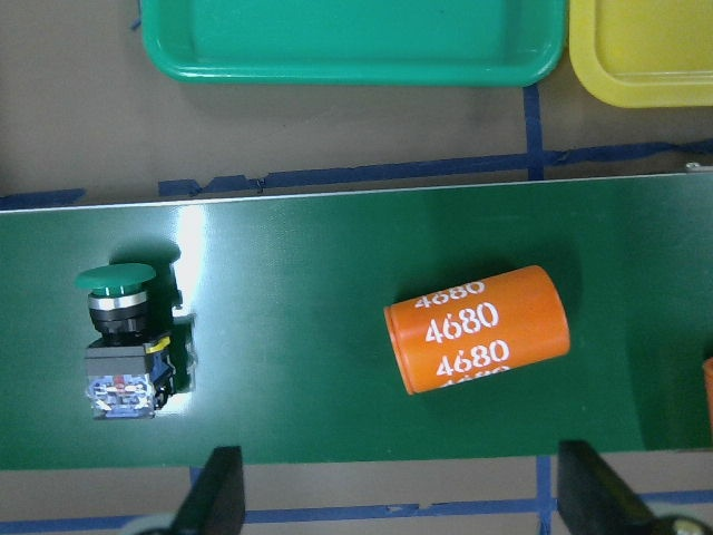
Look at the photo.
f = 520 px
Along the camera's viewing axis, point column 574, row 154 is 332 millimetres out.
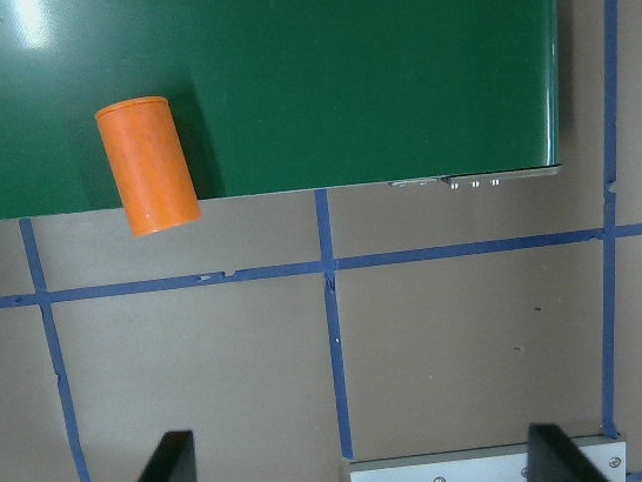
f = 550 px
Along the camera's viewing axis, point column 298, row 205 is 450 millimetres out.
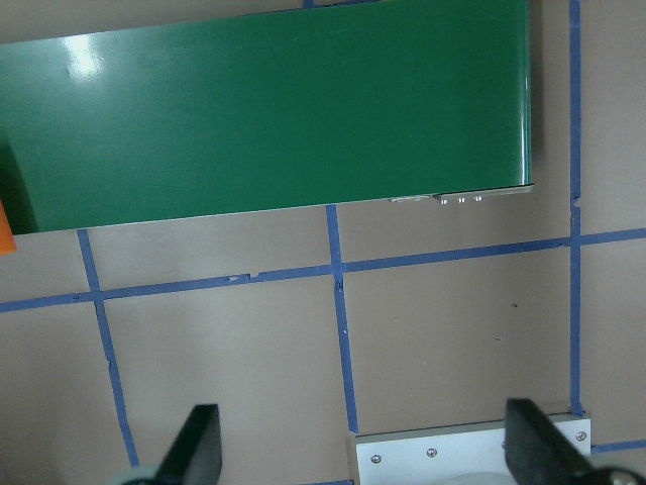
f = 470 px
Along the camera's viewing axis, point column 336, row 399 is 501 millimetres out.
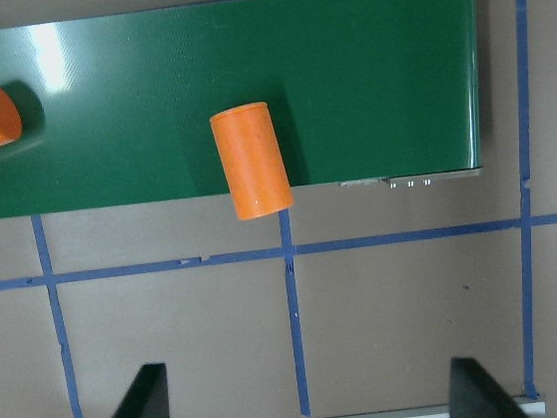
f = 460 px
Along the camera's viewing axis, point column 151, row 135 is 376 millimetres out.
